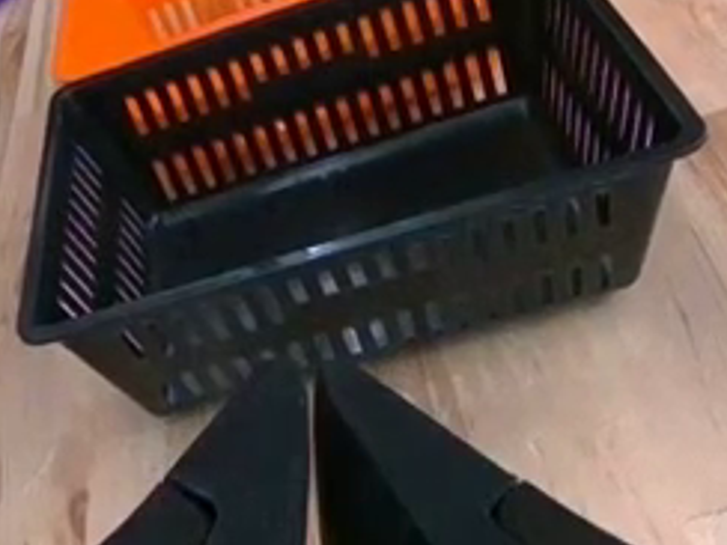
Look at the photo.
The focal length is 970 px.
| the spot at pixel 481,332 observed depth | 25.1 centimetres. |
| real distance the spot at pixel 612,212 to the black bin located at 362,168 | 10.8 centimetres. |
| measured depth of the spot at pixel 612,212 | 21.8 centimetres. |
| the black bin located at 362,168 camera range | 30.9 centimetres. |
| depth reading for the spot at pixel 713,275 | 24.7 centimetres. |
